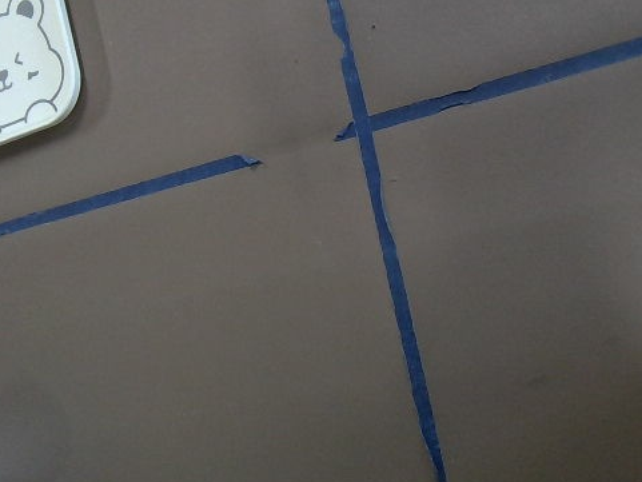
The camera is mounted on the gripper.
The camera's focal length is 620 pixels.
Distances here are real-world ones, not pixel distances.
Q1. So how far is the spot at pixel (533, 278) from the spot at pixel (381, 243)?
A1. 9.3 centimeters

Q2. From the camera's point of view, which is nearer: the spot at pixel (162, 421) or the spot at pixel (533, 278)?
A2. the spot at pixel (533, 278)

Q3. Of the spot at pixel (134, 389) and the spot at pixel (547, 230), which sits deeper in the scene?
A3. the spot at pixel (134, 389)

